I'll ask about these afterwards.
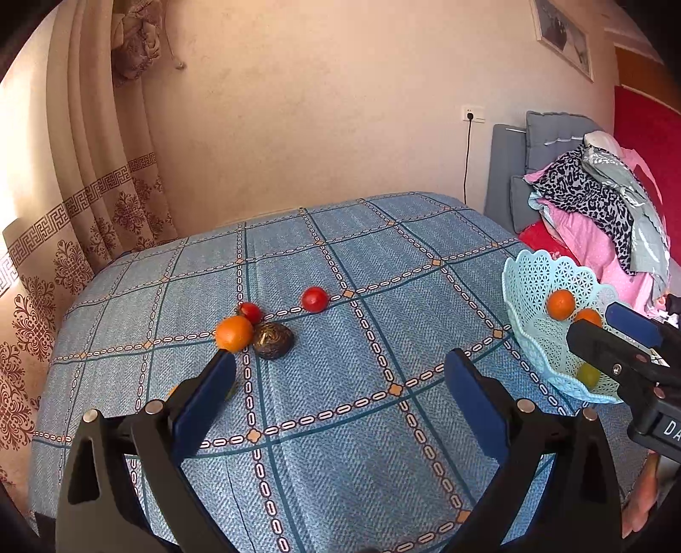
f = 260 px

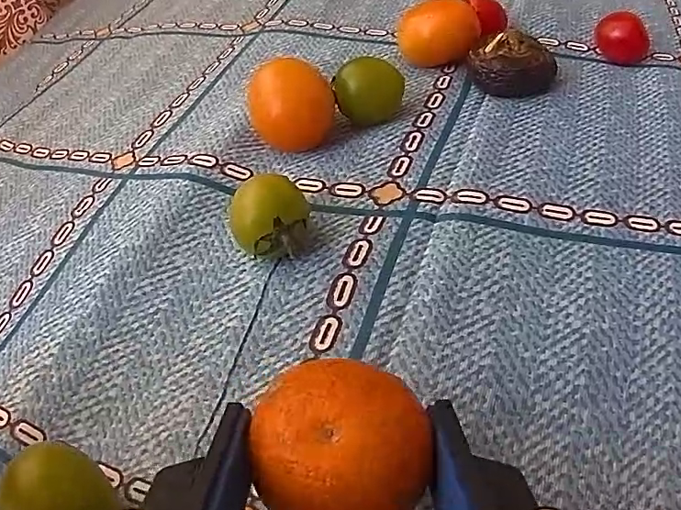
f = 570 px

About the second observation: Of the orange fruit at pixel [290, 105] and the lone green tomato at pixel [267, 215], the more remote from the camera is the orange fruit.
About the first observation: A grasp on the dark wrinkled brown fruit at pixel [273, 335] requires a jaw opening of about 4 cm.
